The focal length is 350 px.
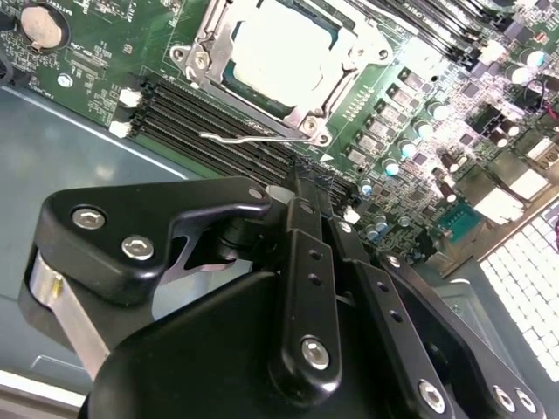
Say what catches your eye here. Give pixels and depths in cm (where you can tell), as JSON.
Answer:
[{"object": "thin wire locking lever", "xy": [254, 138]}, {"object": "cpu cover", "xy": [199, 37], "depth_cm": 17.5}]

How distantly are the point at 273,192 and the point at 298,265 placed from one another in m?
0.051

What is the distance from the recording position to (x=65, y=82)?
0.645 feet

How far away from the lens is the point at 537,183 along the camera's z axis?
188 millimetres

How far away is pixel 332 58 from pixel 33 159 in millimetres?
184

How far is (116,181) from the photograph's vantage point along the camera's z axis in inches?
7.82

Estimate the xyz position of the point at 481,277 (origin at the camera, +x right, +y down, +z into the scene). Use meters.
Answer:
(0.121, 0.041, 0.204)

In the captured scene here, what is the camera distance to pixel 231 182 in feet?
0.366

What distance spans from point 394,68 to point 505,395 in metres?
0.160

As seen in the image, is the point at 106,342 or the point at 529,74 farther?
the point at 529,74

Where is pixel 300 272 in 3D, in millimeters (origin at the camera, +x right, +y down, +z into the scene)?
(5, 15, 83)

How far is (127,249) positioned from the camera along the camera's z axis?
0.070 metres

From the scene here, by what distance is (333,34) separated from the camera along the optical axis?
0.565 ft

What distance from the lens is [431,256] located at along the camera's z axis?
8.87 inches

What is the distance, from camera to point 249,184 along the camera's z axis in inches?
4.53

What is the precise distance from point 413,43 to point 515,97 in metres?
0.067

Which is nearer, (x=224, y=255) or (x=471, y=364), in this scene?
(x=471, y=364)

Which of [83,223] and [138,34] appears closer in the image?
[83,223]
